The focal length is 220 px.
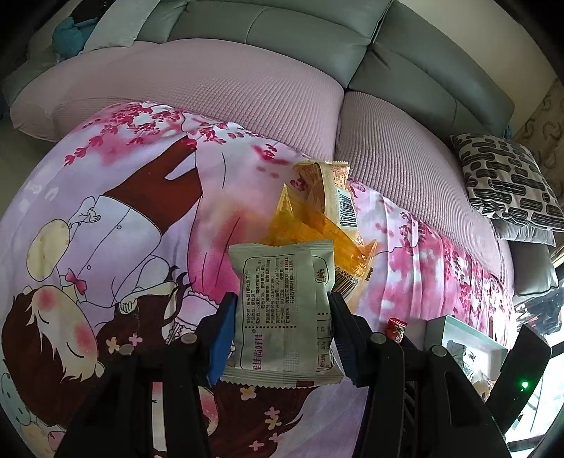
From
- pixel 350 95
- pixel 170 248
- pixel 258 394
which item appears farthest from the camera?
pixel 350 95

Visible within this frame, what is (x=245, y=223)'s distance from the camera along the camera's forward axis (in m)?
0.19

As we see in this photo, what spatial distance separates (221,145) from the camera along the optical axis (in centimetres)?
22.6

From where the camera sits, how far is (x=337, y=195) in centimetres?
19.2

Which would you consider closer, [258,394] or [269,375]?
[269,375]

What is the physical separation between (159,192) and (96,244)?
75 mm

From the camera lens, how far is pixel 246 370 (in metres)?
0.09

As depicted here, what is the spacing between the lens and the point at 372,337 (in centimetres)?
7.3

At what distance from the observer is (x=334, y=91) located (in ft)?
1.72

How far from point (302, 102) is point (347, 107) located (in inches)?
8.87

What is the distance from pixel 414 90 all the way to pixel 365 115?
0.35 metres

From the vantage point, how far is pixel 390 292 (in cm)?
20.6

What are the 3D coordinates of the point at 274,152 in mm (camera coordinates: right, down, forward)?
(-8, -110, 248)

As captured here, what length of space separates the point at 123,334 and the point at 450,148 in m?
0.95

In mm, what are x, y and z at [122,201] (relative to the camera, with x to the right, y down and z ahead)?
(-143, -37, 155)

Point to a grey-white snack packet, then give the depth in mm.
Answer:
(282,307), 105 mm

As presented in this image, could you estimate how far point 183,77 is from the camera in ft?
1.00

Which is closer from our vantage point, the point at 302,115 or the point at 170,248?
the point at 170,248
